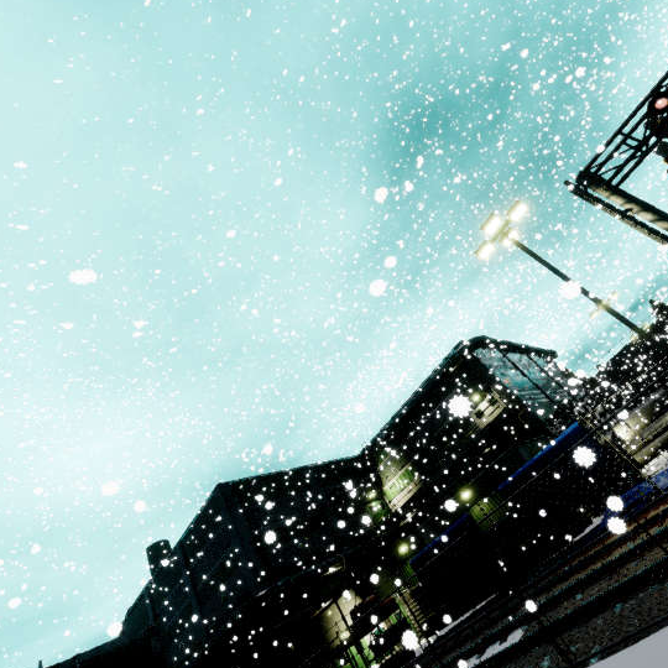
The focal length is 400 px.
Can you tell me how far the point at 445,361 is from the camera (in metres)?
33.6

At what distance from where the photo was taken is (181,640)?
31.3m

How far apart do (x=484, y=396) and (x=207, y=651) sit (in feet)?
84.0

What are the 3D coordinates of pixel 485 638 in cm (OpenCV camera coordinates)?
(364, 731, 929)

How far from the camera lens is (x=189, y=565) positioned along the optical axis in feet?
103

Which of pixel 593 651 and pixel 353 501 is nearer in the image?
pixel 593 651

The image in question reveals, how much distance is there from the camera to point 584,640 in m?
5.33

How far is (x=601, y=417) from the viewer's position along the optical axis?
41.0 meters

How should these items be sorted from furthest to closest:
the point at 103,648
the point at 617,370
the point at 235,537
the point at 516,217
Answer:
the point at 617,370 > the point at 235,537 > the point at 516,217 > the point at 103,648

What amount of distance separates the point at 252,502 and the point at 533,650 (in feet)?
85.1

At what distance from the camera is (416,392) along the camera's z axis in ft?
121

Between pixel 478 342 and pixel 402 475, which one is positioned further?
pixel 402 475

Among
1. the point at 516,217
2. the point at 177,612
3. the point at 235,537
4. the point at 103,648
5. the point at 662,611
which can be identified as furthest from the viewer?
the point at 177,612

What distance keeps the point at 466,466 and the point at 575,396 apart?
20178 millimetres

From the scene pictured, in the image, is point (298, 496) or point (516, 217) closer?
point (516, 217)

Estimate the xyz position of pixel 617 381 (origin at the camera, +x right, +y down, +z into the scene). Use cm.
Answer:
(4512, 768, 6191)

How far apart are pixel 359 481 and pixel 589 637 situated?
111 ft

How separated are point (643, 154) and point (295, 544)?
2983cm

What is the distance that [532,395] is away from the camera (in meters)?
33.5

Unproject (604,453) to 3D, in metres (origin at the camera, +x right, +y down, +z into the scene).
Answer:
(8.96, 3.98, 12.88)

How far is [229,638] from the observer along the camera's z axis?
81.0 feet

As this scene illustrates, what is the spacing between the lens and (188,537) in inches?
1257

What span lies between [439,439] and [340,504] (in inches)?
408
